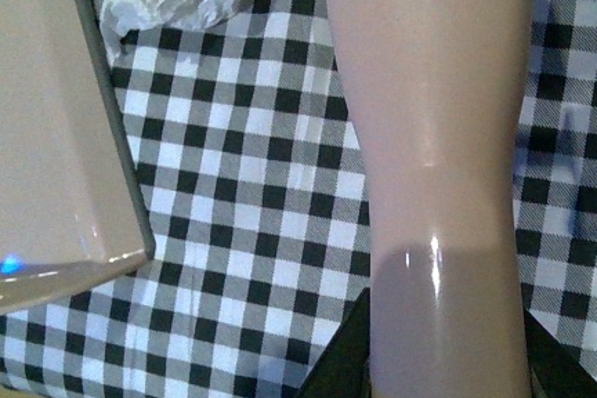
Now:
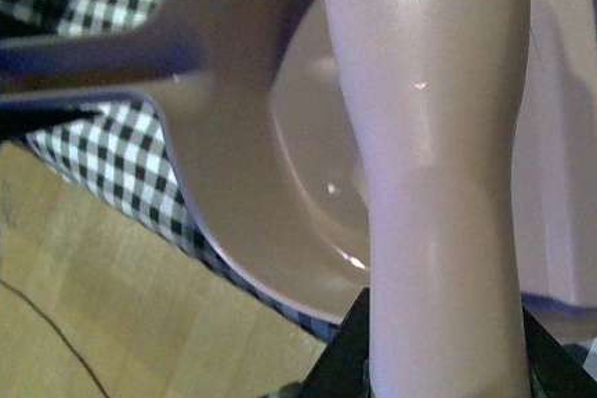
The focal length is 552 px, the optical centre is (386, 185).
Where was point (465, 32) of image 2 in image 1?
moved
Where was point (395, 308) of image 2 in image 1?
moved
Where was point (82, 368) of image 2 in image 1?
out of view
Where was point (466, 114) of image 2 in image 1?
moved
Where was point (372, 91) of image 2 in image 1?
moved
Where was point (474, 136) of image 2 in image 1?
moved
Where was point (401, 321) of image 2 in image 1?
moved
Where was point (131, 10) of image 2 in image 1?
out of view
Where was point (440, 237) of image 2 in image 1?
moved
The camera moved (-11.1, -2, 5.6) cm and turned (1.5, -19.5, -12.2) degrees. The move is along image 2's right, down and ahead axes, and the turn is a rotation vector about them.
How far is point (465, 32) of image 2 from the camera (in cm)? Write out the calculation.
In image 1: it moved, so can't triangulate
Estimated depth ≈ 8.1 cm
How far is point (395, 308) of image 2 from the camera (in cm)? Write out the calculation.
In image 1: it moved, so can't triangulate
Estimated depth ≈ 7.4 cm
